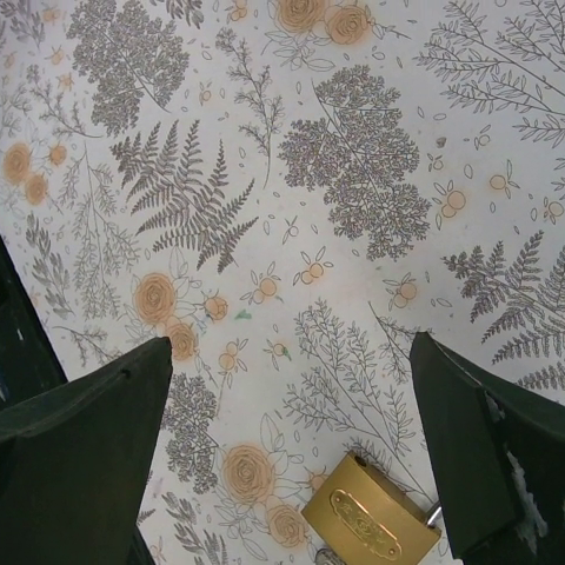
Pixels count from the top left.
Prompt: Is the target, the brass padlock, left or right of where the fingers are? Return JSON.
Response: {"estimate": "right"}

